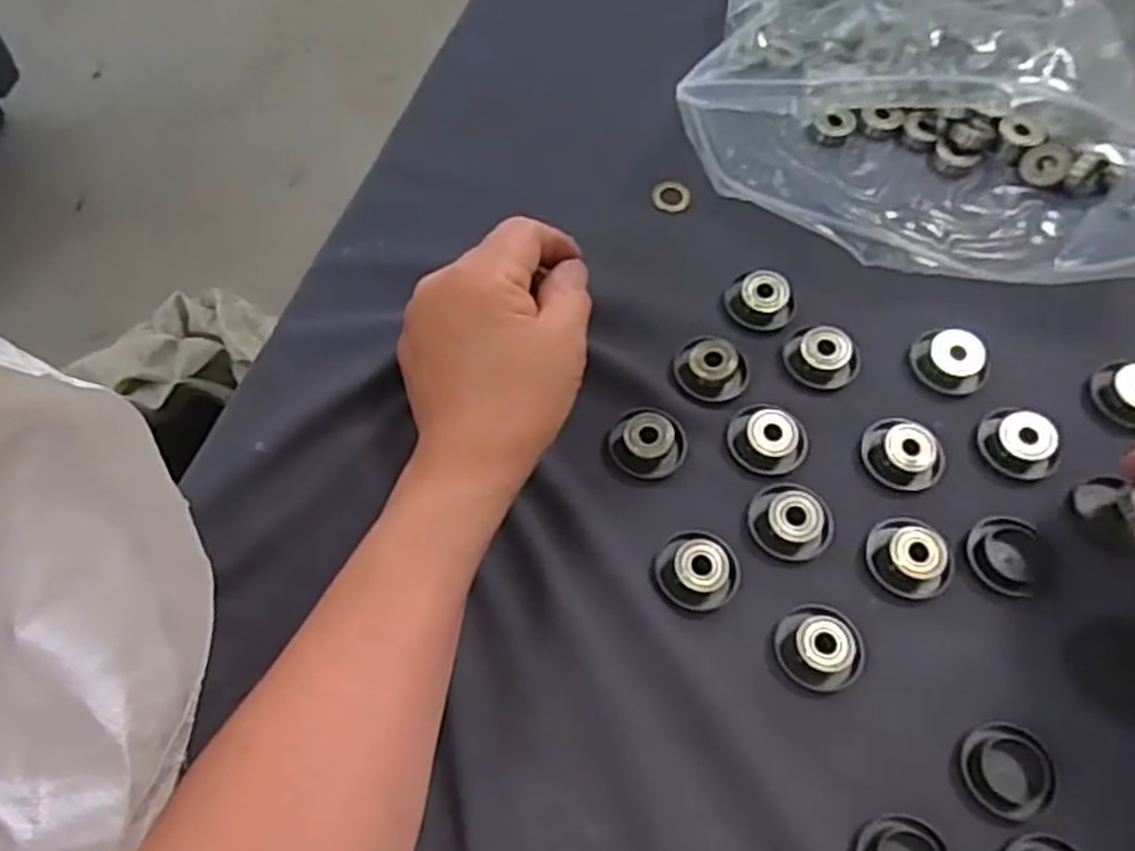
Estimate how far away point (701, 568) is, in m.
0.329
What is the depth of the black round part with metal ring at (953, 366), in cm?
36.7
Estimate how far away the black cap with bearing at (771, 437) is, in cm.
35.7
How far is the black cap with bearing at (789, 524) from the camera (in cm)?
34.2
